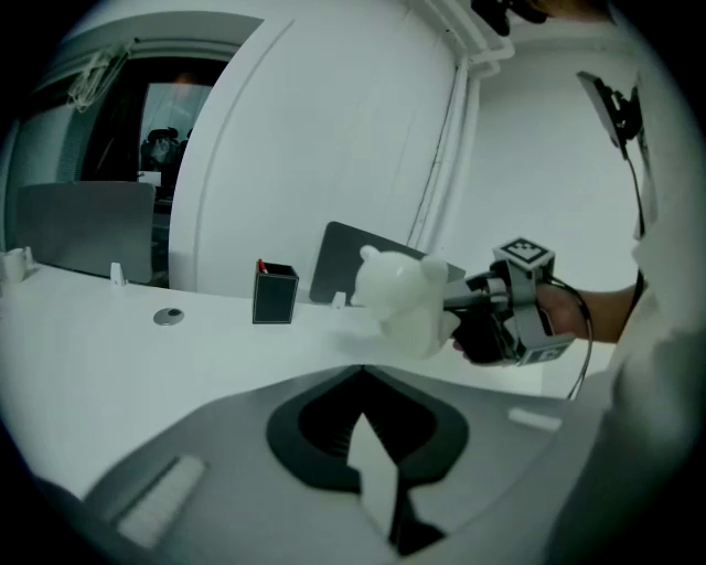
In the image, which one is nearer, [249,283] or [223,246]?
[223,246]

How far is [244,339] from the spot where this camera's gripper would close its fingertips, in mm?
278

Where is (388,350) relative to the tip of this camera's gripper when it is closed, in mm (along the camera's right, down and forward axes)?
(75, 114, 276)

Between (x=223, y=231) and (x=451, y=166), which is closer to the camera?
(x=223, y=231)

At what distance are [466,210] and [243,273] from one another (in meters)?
1.22

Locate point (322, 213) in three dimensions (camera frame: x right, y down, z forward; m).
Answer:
(-0.129, -0.274, 0.629)

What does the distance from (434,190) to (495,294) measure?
854 mm

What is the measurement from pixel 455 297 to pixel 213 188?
69.8 cm

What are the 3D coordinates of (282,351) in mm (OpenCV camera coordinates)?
(-135, 130, 284)

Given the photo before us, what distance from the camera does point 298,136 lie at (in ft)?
1.52

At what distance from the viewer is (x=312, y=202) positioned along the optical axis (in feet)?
1.94

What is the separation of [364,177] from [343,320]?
23.70 inches

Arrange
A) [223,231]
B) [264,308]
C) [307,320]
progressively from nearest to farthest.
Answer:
1. [264,308]
2. [307,320]
3. [223,231]

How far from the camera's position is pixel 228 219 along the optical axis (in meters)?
0.46

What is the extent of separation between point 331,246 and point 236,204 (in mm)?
375

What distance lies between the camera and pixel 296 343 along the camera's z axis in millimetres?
315

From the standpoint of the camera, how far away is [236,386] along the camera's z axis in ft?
0.60

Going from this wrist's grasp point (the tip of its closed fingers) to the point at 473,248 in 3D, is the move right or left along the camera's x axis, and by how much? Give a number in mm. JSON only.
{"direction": "right", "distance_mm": 678}

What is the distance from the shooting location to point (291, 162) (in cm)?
49.6

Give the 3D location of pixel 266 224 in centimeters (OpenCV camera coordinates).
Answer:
(-31.8, -20.7, 53.9)

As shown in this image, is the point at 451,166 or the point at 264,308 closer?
the point at 264,308

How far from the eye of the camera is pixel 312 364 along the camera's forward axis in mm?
279

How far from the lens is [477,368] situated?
0.39 meters

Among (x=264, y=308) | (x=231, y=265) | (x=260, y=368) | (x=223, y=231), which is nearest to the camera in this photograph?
(x=260, y=368)

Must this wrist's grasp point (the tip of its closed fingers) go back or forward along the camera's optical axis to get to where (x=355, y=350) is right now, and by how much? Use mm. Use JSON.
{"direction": "forward", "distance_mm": 243}

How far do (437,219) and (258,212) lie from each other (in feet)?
3.26

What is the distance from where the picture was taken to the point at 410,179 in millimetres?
773
